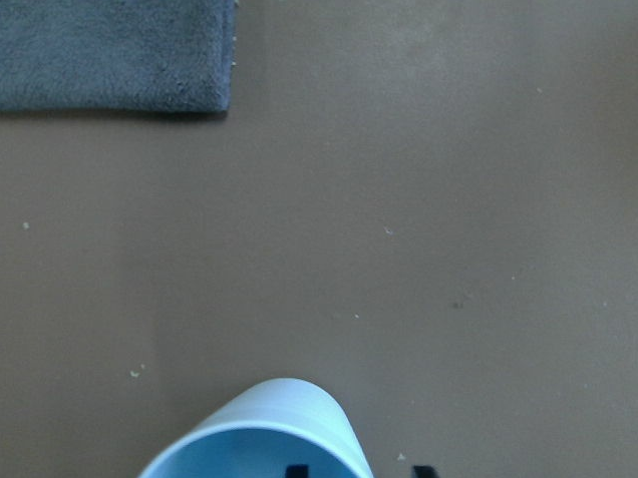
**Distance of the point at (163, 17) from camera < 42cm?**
Yes

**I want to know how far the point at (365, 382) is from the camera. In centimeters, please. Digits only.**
20.4

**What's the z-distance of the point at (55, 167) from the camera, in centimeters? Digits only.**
21.3

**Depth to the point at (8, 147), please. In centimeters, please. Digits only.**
21.5

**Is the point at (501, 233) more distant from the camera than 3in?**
Yes

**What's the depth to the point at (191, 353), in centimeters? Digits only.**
20.8

